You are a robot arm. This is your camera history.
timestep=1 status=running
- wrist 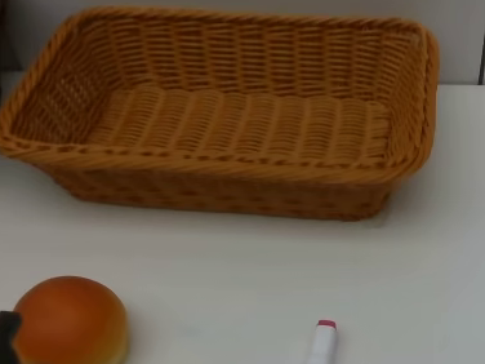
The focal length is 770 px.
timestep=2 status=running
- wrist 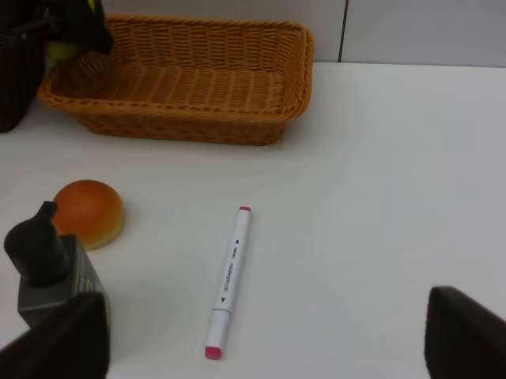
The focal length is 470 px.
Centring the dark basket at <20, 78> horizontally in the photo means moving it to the right.
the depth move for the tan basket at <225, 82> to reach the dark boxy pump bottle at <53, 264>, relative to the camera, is closer
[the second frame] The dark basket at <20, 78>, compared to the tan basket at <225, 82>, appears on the left side in the image.
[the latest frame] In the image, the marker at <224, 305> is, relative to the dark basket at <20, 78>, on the right.
